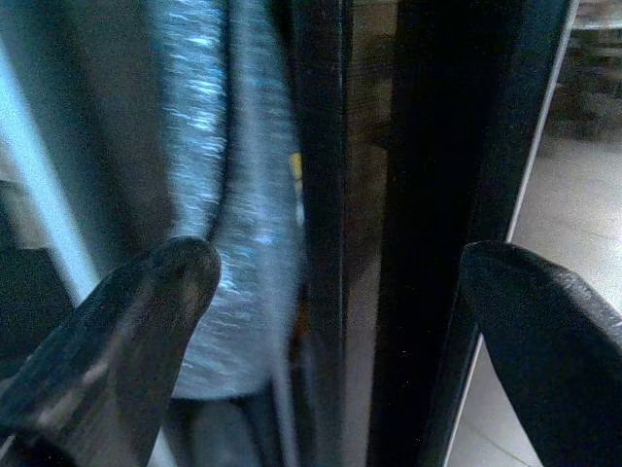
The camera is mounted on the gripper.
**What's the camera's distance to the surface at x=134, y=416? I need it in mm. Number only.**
65

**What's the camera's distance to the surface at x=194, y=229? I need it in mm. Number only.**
281

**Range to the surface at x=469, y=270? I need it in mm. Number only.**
95

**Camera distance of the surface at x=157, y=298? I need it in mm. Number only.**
72

